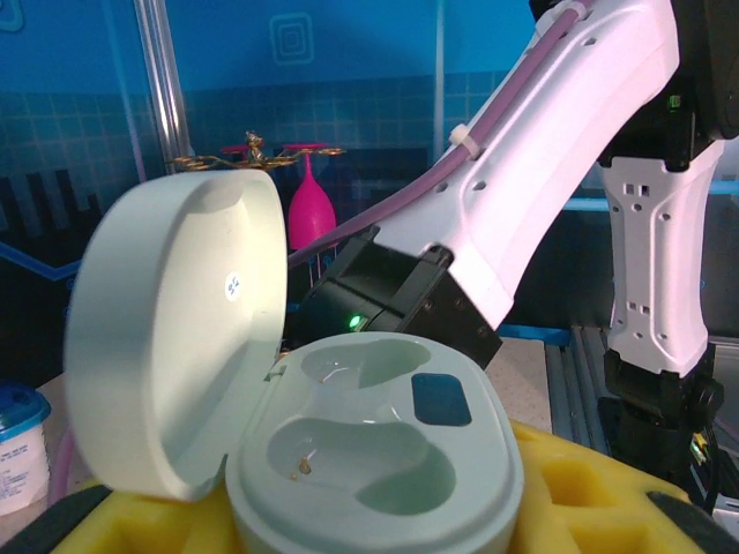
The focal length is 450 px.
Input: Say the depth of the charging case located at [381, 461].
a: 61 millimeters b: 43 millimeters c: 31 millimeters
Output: a
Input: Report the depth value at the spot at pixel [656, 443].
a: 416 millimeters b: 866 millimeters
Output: a
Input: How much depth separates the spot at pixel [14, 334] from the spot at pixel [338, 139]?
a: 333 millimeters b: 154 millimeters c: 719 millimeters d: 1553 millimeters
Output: b
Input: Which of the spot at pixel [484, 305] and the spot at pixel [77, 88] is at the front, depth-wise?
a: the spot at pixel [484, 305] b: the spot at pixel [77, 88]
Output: a
